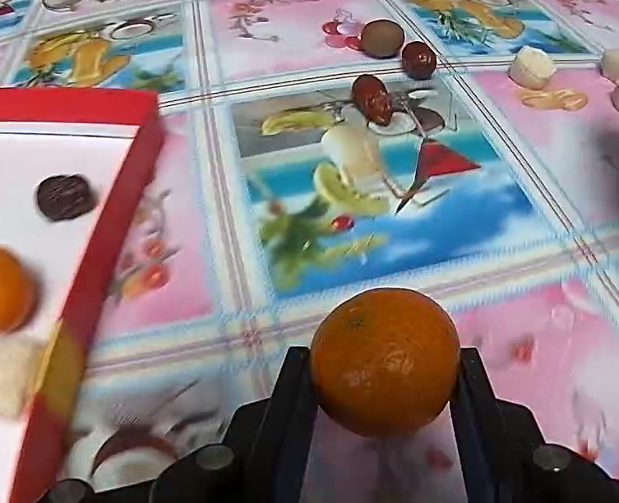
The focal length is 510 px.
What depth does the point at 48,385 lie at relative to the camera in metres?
0.129

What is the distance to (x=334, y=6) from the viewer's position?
1.067 feet

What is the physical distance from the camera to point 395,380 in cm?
9.6

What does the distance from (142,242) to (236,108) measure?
9.1 centimetres

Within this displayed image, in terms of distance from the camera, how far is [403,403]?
0.097 metres

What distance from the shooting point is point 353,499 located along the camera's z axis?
13.3 centimetres

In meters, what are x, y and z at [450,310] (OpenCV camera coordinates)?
(0.049, 0.021, 0.173)

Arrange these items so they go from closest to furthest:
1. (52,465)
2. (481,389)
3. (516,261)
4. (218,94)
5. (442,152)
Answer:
(481,389)
(52,465)
(516,261)
(442,152)
(218,94)

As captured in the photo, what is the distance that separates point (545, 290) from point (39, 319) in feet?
0.618

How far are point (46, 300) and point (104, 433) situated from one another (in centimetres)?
5.6

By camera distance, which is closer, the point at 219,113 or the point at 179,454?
the point at 179,454

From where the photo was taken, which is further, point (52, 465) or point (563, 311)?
point (563, 311)

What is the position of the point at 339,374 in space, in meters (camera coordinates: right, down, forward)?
(0.006, 0.025, 0.100)

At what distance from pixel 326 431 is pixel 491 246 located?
9.8 centimetres

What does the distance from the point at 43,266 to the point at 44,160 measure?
0.065m

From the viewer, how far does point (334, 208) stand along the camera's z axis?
0.671 ft

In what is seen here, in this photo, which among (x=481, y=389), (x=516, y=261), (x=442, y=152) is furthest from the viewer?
(x=442, y=152)

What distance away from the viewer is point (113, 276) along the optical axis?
0.183 meters

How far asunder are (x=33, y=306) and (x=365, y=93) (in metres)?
0.176

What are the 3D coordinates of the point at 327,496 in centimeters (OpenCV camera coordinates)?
(0.3, 7.0, 13.4)

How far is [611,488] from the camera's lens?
59 mm

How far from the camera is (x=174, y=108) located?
0.816 feet
